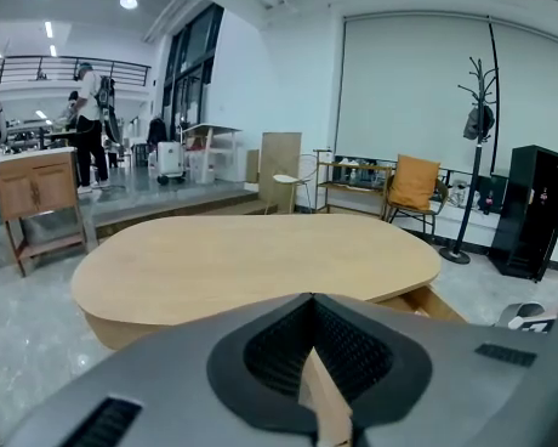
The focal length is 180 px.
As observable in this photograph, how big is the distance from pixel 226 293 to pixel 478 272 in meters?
1.822

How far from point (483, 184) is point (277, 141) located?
2431 millimetres

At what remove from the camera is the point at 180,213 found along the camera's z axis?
1705mm

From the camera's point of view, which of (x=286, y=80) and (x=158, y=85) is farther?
(x=158, y=85)

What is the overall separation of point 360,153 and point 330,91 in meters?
0.788

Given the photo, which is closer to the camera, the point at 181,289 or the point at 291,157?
the point at 181,289

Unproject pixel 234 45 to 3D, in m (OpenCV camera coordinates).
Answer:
(-0.878, -2.916, 2.293)

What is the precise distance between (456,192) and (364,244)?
1.729 m

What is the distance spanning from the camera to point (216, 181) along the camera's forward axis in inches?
104.42

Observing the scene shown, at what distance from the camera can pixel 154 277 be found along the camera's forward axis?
0.354 m

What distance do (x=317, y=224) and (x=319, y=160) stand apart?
1.339 metres

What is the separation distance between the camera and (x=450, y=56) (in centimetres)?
91.5

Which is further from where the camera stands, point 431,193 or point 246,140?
point 246,140

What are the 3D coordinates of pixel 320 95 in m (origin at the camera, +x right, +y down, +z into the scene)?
(0.432, -1.447, 1.748)

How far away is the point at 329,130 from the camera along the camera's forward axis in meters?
1.848

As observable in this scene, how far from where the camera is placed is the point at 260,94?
2237 millimetres

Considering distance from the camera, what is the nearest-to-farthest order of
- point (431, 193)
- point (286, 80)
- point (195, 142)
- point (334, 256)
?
point (334, 256), point (431, 193), point (286, 80), point (195, 142)

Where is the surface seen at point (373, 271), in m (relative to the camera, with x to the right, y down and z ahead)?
(0.210, 0.114, 0.381)

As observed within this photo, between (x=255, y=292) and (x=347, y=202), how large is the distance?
1847mm

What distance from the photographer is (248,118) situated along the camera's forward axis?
8.106 ft

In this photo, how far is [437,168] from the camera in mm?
1224

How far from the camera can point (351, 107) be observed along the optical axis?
1759mm

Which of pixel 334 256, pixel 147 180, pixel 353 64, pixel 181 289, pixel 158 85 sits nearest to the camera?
pixel 181 289
